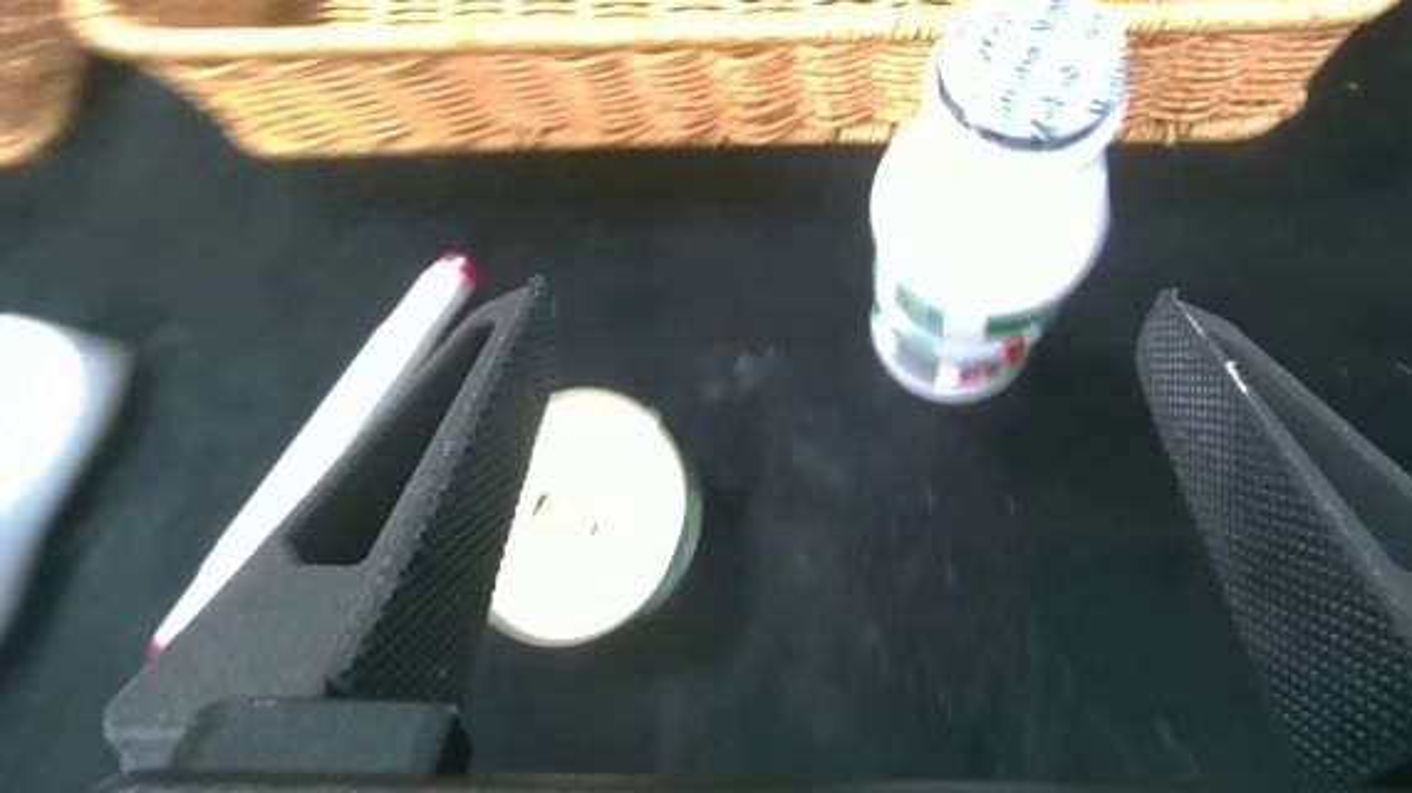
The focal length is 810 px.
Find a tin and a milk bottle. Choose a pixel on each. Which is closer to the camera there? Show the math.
Tin: pixel (585, 551), depth ≈ 22.5 cm
Milk bottle: pixel (992, 174), depth ≈ 14.1 cm
Depths: 14.1 < 22.5
Closer: milk bottle
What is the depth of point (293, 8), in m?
0.32
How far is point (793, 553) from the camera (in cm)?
25.1
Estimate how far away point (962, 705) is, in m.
0.23
